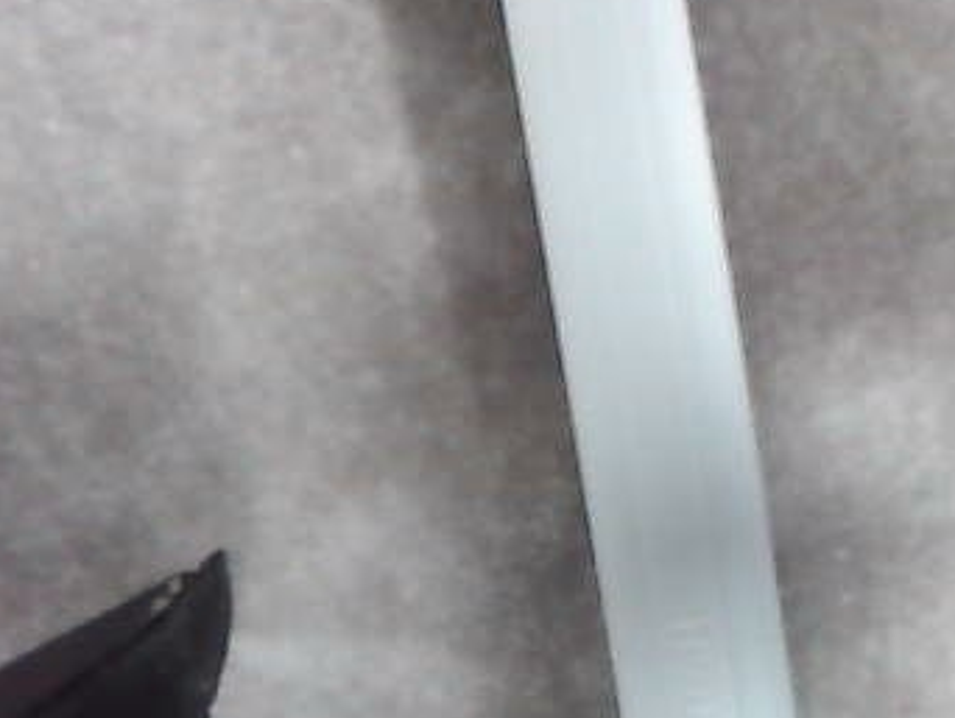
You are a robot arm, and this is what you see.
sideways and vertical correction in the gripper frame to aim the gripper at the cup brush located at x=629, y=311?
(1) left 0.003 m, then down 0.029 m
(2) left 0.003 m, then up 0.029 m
2
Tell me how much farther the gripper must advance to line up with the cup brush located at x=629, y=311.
0.007 m.
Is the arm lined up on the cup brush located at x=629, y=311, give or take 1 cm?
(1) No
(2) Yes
1
